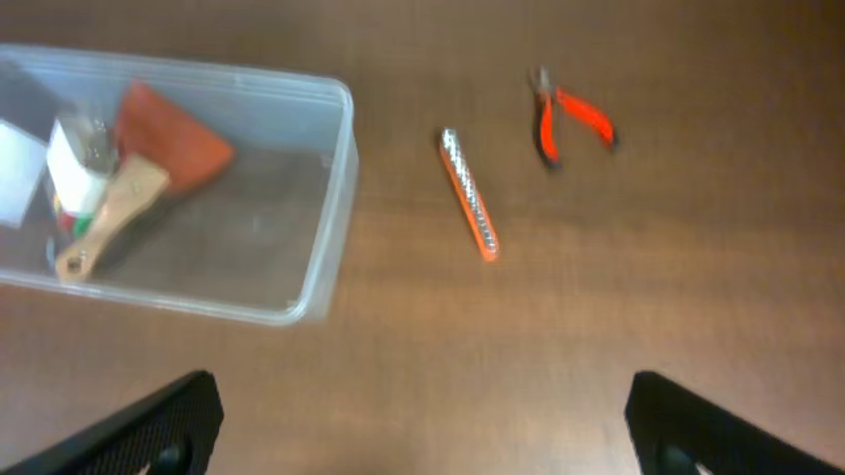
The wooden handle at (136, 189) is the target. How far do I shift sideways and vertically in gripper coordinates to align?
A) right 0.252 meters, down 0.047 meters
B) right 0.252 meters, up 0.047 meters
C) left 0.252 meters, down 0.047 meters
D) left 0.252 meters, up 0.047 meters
C)
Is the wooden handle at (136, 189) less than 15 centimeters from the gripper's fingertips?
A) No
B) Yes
A)
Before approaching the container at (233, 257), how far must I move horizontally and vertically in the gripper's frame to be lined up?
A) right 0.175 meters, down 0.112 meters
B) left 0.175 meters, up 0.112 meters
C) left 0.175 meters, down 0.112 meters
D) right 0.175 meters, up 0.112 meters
C)
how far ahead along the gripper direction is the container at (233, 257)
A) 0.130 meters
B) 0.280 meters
B)
